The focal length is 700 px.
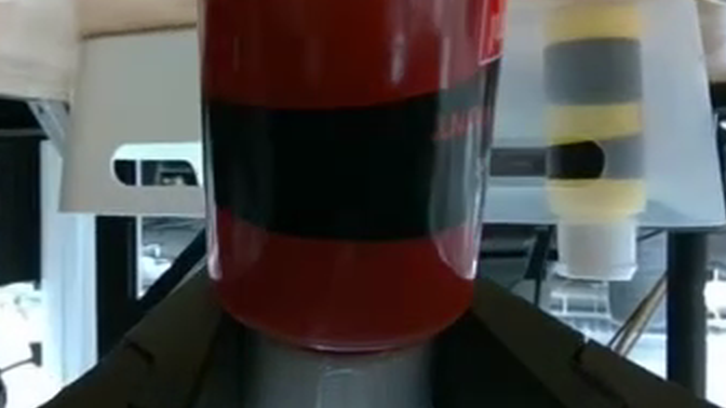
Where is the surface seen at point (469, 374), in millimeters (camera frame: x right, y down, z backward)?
(12, 20, -86)

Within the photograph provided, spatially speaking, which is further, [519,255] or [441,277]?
[519,255]

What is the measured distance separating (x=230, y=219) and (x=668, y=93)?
224 millimetres

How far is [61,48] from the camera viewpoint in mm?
336

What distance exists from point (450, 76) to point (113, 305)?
0.707 metres

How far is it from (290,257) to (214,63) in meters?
0.022

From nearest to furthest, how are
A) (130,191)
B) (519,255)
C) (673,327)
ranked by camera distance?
(130,191) → (519,255) → (673,327)

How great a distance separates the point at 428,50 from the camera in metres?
0.068

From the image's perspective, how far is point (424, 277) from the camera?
78mm

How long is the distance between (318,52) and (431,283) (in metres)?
0.029

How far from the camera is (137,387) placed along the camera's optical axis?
0.063 metres

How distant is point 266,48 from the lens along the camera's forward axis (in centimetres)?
6.8

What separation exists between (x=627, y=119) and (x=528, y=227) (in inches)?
14.48

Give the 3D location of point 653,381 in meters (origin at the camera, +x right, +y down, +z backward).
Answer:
(0.027, 0.017, -0.071)

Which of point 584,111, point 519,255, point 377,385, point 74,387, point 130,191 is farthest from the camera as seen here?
point 519,255

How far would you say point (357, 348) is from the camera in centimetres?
8.0

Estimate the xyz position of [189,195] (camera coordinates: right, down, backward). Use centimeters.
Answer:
(-7.4, -0.4, -29.3)

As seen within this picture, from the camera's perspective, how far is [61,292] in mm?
4493

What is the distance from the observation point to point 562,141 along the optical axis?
26.4 centimetres

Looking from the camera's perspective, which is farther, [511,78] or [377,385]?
[511,78]

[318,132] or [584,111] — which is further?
[584,111]

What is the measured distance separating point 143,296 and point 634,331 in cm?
81.0

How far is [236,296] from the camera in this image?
0.080m
